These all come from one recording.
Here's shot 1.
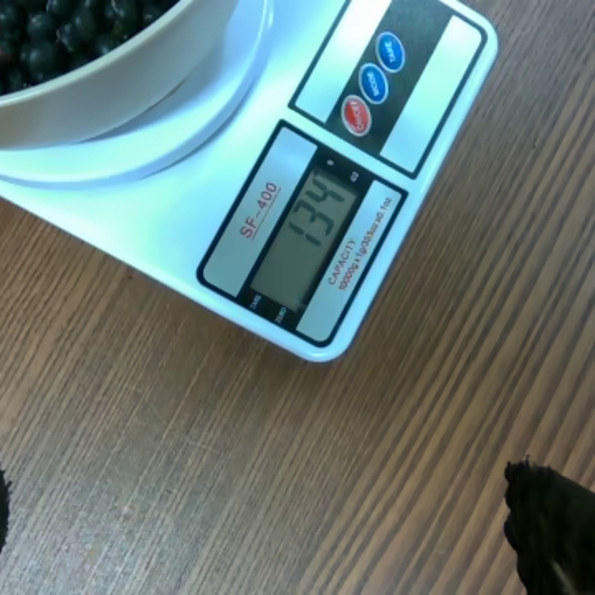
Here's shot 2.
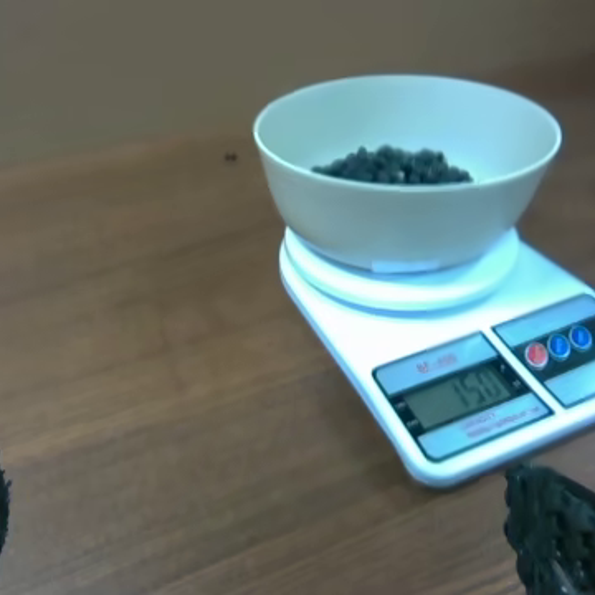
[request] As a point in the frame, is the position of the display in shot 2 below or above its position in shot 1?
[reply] below
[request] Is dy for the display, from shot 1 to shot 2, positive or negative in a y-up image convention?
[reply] negative
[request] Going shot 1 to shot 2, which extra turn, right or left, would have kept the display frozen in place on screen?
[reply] right
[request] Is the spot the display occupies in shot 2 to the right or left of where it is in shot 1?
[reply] right
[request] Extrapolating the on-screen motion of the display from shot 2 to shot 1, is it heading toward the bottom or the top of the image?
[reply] the top
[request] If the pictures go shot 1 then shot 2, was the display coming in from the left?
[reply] yes
